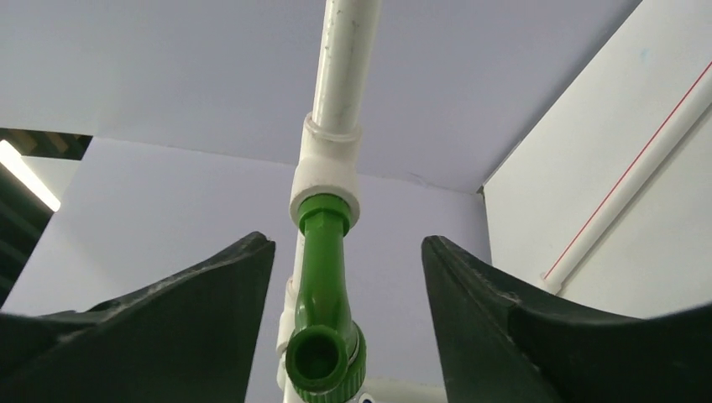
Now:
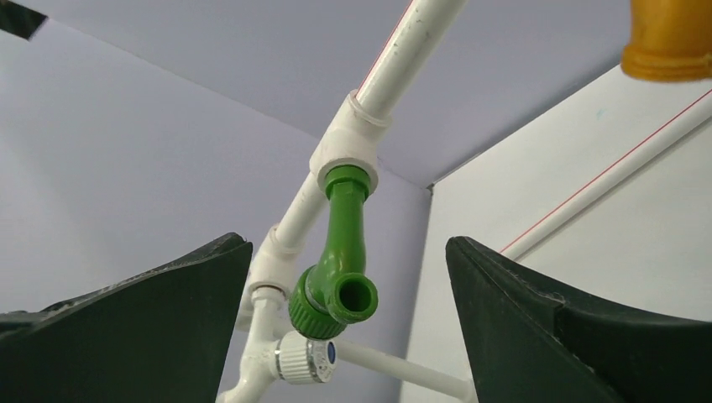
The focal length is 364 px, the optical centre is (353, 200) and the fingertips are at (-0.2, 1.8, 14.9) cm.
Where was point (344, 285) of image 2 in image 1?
[303, 344]
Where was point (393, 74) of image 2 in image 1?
[335, 79]
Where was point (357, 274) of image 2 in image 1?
[318, 327]
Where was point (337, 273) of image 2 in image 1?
[305, 327]
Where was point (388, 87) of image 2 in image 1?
[337, 95]
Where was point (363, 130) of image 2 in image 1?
[330, 151]
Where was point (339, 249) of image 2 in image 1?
[310, 296]
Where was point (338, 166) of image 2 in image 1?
[307, 198]
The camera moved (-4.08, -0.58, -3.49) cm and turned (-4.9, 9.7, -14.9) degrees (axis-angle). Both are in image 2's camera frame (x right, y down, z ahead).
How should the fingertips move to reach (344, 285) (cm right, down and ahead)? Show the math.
In image 1: (303, 344)
Lens distortion: small
Corrected for the turn = (303, 344) rotated by (4.9, -9.7, 14.9) degrees = (208, 289)
Parallax in x = 208 - 344 = -136 px
Pixels from centre = 208 - 353 = -145 px
Depth = (focal length * move right - pixels from centre * move ahead) / parallax = (364 * (-4.08) - (-145) * (-3.49)) / (-136) = (-1485.12 - 506.05) / (-136) = -1991.17 / (-136) = 14.6 cm
Right of the camera = (x - centre x) * depth / focal length = (344 - 353) * 14.6 / 364 = -0.4 cm
Down from the camera = (y - centre y) * depth / focal length = (285 - 200) * 14.6 / 364 = 3.4 cm
From the fingertips = (right, down, depth) - fingertips = (-0.4, 3.4, 14.6) - (-0.2, 1.8, 14.9) = (-0.2, 1.6, -0.3) cm
Between the fingers? yes
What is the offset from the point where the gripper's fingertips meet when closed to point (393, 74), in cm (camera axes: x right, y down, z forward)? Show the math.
In image 1: (335, 79)
Lens distortion: small
Corrected for the turn = (335, 79) rotated by (4.9, -9.7, 14.9) degrees = (309, 33)
Parallax in x = 309 - 393 = -84 px
Pixels from centre = 309 - 353 = -44 px
Depth = (focal length * move right - pixels from centre * move ahead) / parallax = (364 * (-4.08) - (-44) * (-3.49)) / (-84) = (-1485.12 - 153.56) / (-84) = -1638.68 / (-84) = 19.5 cm
Right of the camera = (x - centre x) * depth / focal length = (393 - 353) * 19.5 / 364 = 2.1 cm
Down from the camera = (y - centre y) * depth / focal length = (74 - 200) * 19.5 / 364 = -6.8 cm
From the fingertips = (right, down, depth) - fingertips = (2.1, -6.8, 19.5) - (-0.2, 1.8, 14.9) = (2.3, -8.6, 4.6) cm
Between the fingers? no
